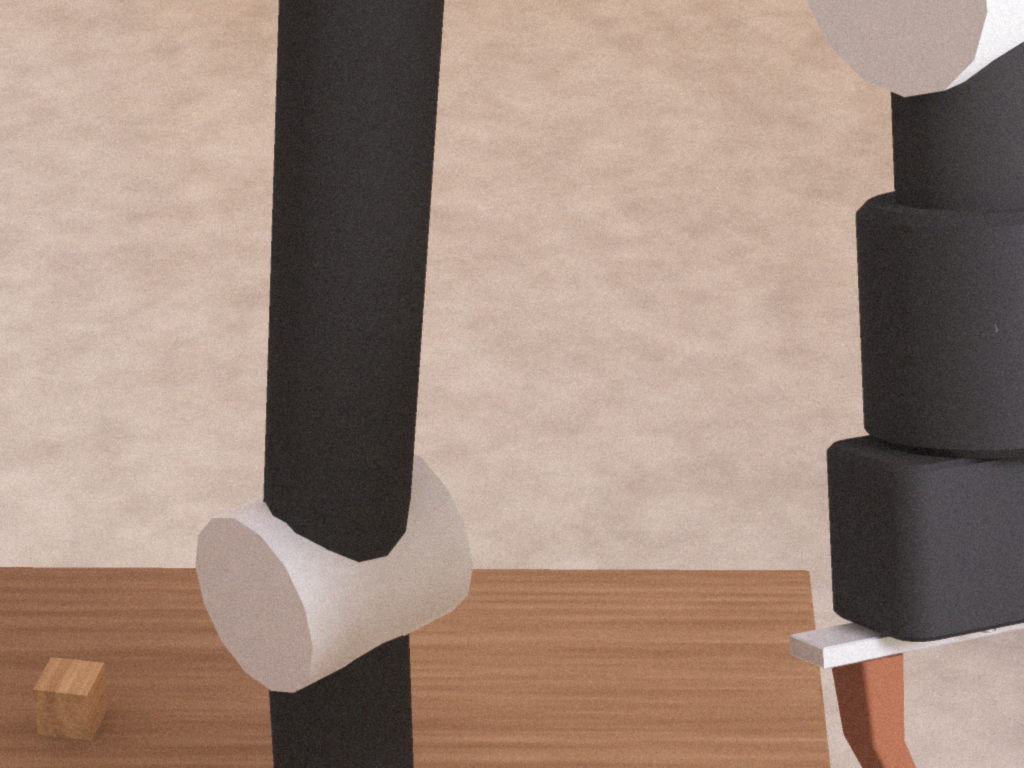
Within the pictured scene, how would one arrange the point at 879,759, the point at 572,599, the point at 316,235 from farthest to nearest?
the point at 572,599
the point at 316,235
the point at 879,759

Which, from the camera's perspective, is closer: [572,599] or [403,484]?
[403,484]

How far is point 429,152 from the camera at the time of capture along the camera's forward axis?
973 mm

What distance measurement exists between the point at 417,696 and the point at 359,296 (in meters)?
0.338

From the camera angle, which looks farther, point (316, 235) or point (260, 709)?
point (260, 709)

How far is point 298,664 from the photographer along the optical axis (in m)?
1.056

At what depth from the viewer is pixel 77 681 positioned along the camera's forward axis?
1.258m

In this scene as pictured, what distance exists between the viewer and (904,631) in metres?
0.815

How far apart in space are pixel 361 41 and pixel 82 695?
0.415m

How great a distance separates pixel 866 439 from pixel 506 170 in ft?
8.665

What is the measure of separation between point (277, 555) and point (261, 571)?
0.015 meters

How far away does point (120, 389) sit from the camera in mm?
3066

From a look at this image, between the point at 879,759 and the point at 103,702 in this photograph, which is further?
the point at 103,702

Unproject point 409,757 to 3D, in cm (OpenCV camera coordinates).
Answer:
(-3.8, 13.7, 112.4)

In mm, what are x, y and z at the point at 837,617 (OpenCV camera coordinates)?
(289, 207, 2717)

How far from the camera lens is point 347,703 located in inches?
42.80

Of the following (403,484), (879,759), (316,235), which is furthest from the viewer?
(403,484)

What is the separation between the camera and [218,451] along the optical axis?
296.4 centimetres

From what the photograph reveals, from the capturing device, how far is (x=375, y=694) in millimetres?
1090

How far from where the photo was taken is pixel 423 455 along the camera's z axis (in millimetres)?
2954

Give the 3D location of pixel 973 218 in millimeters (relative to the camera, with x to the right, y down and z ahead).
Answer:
(120, -43, 797)

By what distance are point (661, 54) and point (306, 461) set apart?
108.11 inches

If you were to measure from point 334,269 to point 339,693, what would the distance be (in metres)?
0.180
